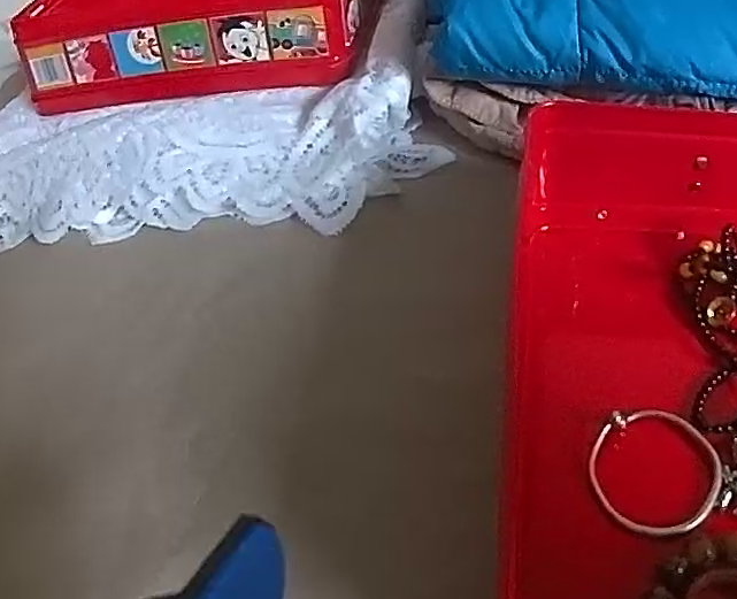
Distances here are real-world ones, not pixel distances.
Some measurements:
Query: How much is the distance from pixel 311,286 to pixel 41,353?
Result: Best guess: 138 millimeters.
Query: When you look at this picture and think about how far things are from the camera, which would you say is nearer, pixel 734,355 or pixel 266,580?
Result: Pixel 266,580, by the look of it.
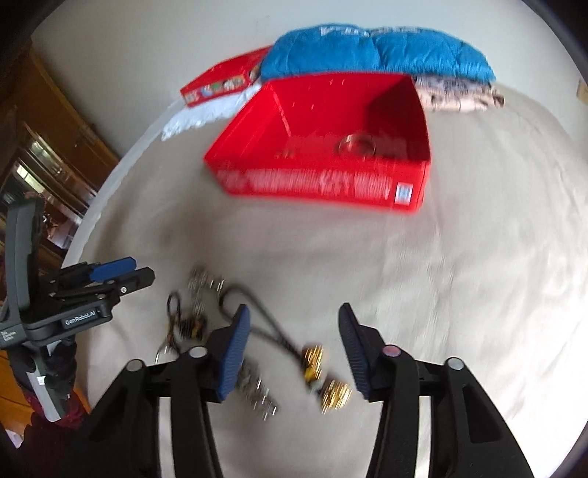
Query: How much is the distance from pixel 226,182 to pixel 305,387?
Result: Best guess: 243 millimeters.
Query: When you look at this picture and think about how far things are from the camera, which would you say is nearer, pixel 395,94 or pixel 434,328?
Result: Pixel 434,328, by the look of it.
